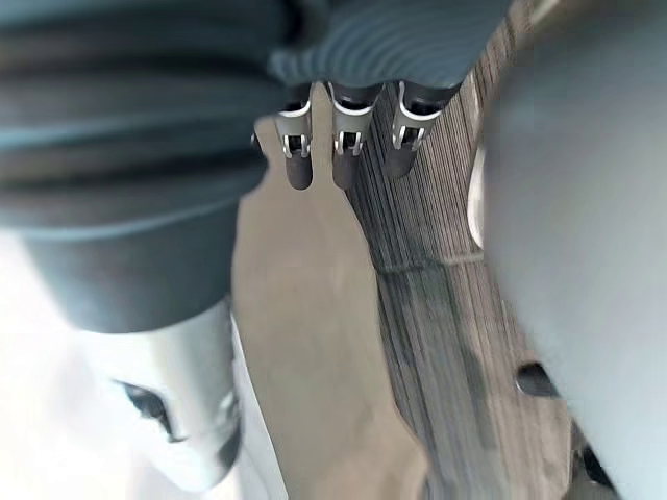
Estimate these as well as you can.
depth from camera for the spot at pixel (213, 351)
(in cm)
about 8.6 centimeters
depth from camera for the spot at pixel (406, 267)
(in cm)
about 65.1 centimeters
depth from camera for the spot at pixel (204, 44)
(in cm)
about 4.8 centimeters
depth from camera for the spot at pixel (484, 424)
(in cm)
about 67.0 centimeters
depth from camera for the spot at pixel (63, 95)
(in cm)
about 4.5 centimeters
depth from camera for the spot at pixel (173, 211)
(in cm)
about 6.1 centimeters
